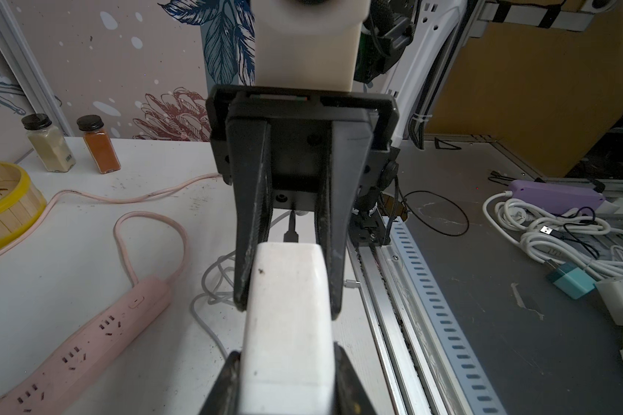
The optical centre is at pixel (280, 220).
1. what's the x/y/z offset of the pink power strip from the fingertips in cm? camera axes: x right, y down, z forward
[-24.8, 12.6, 15.3]
